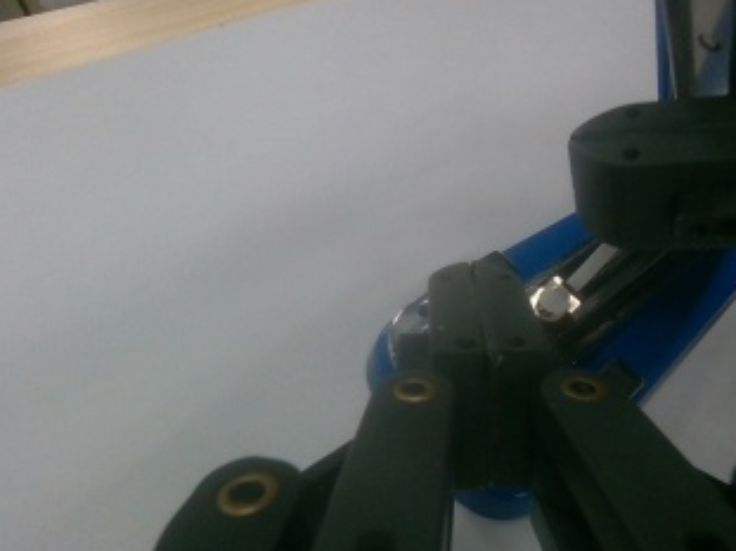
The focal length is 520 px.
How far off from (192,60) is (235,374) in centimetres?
15.6

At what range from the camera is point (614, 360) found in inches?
4.54

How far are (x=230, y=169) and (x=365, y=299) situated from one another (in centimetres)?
7.4

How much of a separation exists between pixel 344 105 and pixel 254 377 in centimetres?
12.4

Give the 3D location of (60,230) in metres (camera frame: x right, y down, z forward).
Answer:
(-0.095, -0.014, 0.170)

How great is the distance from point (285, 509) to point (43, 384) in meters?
0.11

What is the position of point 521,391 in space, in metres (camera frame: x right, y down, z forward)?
(0.023, 0.017, 0.074)

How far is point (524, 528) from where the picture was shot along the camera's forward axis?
0.373 feet

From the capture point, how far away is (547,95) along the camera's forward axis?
22.2 cm

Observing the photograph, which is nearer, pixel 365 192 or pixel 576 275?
pixel 576 275

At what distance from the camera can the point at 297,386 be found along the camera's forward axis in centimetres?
13.7

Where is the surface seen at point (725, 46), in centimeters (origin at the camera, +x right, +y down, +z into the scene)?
(6.6, -4.2, 8.8)

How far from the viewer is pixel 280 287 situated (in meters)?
0.16

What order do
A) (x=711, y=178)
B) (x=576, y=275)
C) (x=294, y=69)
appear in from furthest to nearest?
(x=294, y=69) > (x=576, y=275) > (x=711, y=178)

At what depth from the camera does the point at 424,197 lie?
0.18m

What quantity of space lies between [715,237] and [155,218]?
0.16m

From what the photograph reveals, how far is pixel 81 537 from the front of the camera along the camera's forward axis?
0.12m

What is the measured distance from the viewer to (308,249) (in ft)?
0.54

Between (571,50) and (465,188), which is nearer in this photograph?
(465,188)

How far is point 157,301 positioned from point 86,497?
0.176 ft

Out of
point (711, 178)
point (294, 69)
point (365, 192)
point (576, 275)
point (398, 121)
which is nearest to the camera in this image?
point (711, 178)

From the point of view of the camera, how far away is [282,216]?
17.4cm

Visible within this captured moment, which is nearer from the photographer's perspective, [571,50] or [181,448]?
[181,448]
